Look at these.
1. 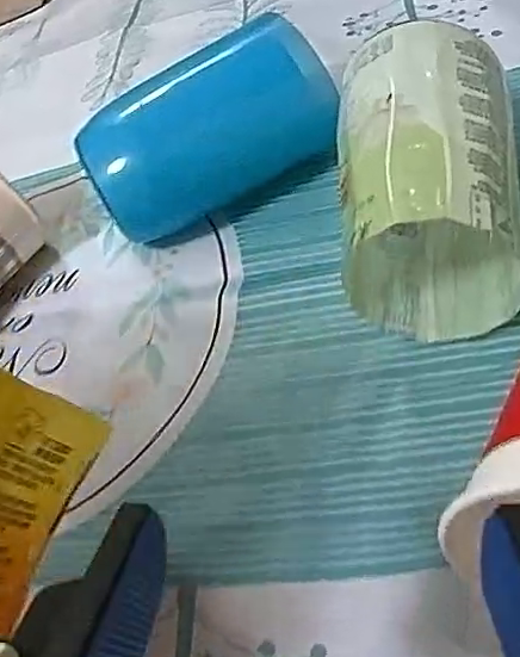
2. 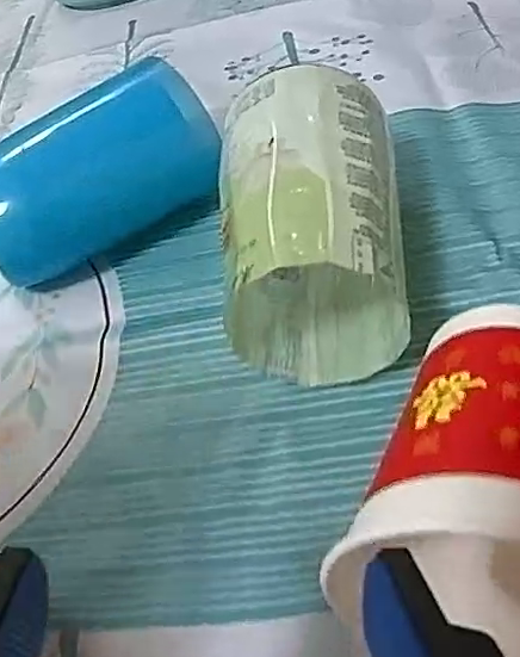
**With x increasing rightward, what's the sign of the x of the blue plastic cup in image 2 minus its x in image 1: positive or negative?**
negative

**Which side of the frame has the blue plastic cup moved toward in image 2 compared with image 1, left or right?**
left

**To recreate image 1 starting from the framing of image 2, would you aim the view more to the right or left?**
left

